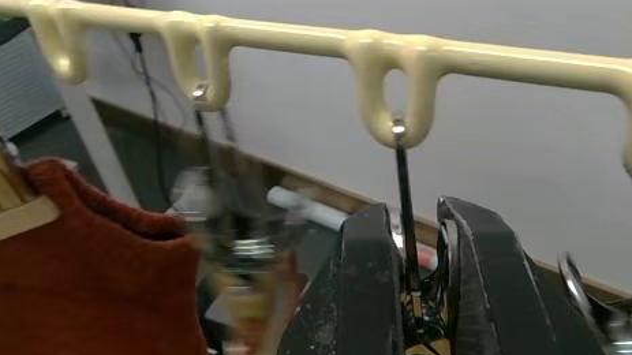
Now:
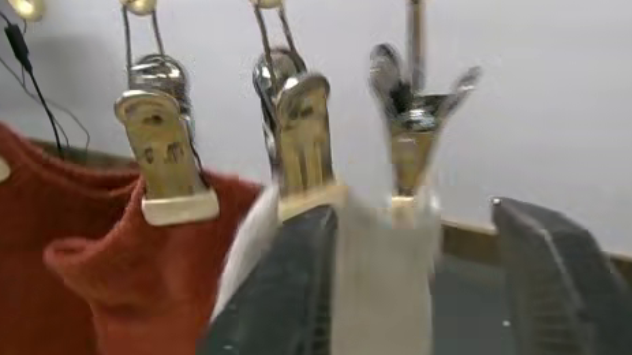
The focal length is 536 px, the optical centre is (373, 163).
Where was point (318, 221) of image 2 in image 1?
on the gripper
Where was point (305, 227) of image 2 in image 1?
on the gripper
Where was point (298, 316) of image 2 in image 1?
on the gripper
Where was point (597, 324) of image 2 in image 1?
on the gripper
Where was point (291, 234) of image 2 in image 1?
on the gripper
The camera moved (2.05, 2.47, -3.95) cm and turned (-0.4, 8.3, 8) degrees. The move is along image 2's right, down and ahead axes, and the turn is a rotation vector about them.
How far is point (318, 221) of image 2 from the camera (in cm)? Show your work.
Match in image 1: it moves with the camera, so can't triangulate
Depth ~ 8.8 cm
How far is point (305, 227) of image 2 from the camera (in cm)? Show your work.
Match in image 1: it moves with the camera, so can't triangulate
Depth ~ 8.6 cm
